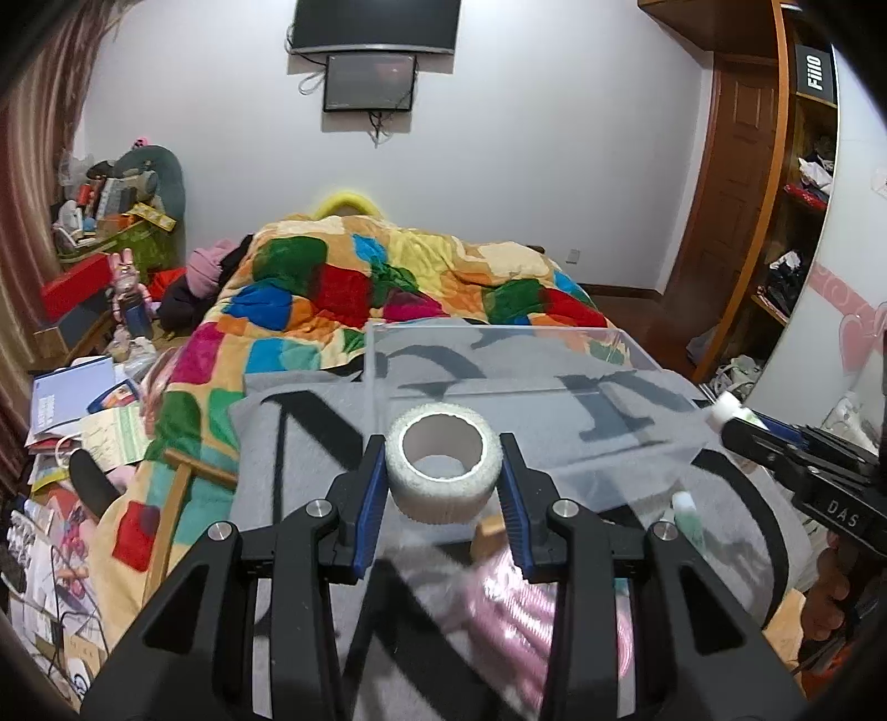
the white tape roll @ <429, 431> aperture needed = 3 cm.
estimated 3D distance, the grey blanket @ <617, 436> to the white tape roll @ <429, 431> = 25 cm.
